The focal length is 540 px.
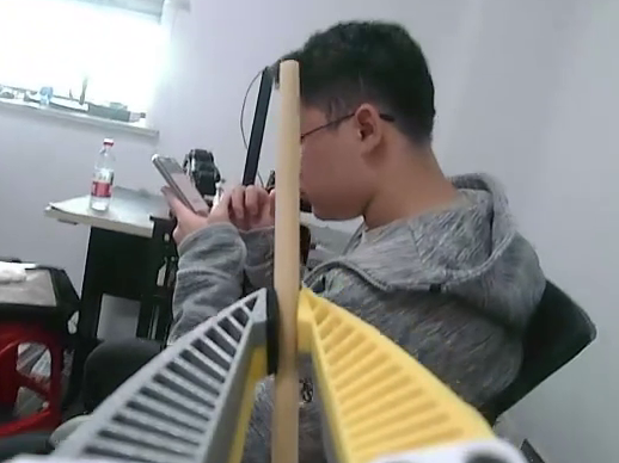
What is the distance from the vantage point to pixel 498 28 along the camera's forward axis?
1.77 metres

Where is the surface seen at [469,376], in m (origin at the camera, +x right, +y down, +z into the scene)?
(0.153, 0.139, 0.529)

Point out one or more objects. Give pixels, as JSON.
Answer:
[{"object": "stick", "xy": [286, 283]}]

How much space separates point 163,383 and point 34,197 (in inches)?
81.38

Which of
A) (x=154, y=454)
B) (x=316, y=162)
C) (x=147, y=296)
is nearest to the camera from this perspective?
(x=154, y=454)

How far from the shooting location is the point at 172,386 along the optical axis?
0.09m

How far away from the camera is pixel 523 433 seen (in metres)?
1.46

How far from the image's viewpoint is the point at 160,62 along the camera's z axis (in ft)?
6.20

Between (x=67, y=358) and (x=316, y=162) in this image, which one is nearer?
(x=316, y=162)

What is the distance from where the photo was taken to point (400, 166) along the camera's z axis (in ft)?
1.97

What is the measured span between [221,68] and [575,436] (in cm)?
152.6

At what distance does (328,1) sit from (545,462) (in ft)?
5.08

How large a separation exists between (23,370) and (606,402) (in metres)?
1.39

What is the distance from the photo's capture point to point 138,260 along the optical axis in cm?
161.7

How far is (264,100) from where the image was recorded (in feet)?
4.81

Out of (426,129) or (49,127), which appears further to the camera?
(49,127)

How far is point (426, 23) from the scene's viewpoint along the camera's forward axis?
1.88 m

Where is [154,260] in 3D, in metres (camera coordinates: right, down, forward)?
(-0.342, 0.064, 1.207)
